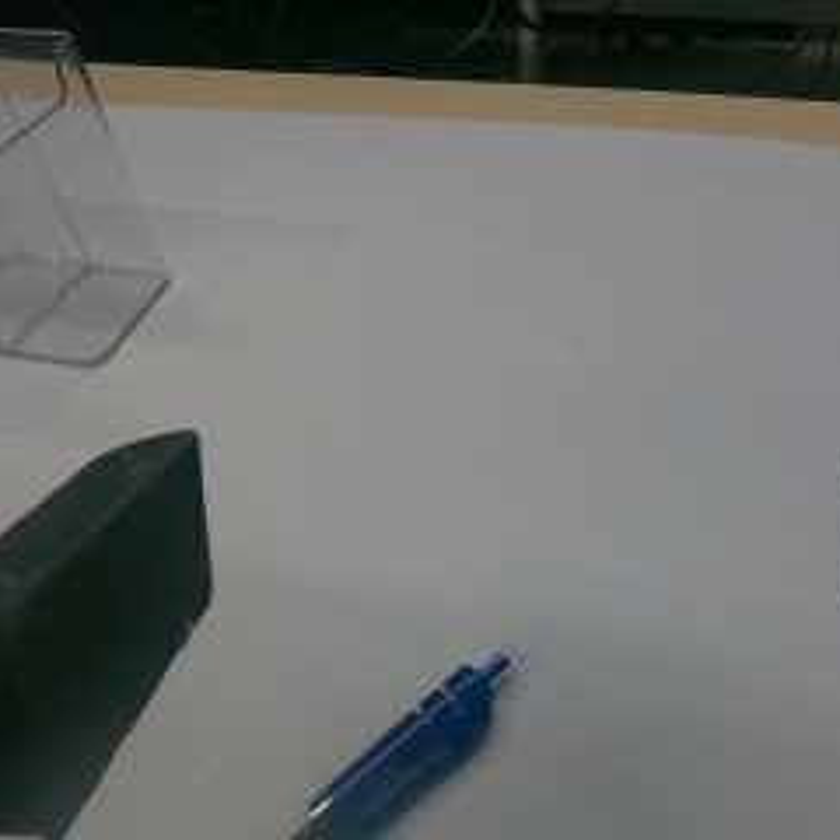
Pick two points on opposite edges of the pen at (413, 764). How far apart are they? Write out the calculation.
Real span ≈ 1.5 cm
Opposite edges: (387, 735), (429, 782)
Span in the image = sqrt((429 - 387)^2 + (782 - 735)^2) = 63 px
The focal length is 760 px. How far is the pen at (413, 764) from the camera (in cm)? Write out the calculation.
Distance = focal length * real span / span in the image = 760 * 1.5 / 63 = 18.1 cm
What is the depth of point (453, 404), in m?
0.27
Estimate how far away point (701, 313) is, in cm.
28.9
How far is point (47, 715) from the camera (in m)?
0.07
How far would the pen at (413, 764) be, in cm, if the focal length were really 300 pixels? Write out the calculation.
Distance = focal length * real span / span in the image = 300 * 1.5 / 63 = 7.1 cm
